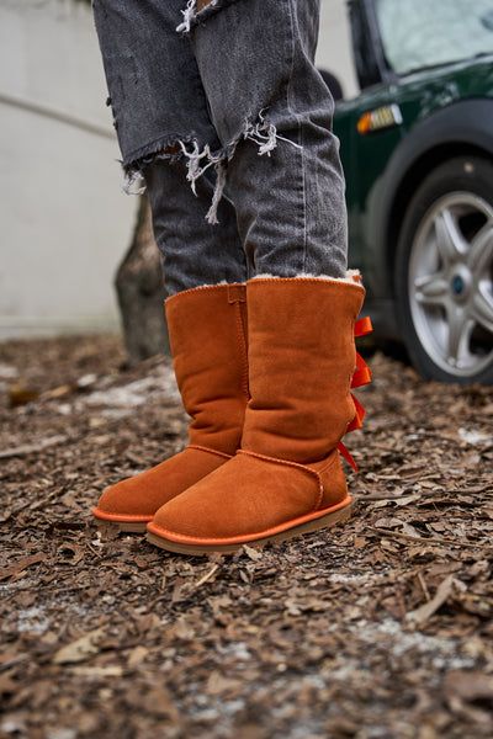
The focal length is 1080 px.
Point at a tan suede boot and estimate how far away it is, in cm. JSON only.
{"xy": [281, 425], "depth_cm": 131.5}
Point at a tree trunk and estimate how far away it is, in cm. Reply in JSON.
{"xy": [142, 292], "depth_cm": 303.4}
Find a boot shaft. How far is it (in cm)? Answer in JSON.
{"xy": [301, 366], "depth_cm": 130.5}
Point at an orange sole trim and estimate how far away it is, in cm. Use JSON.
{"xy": [248, 538], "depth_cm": 129.5}
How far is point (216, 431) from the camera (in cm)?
145.5
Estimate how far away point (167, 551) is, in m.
1.335
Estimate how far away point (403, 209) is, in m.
2.366
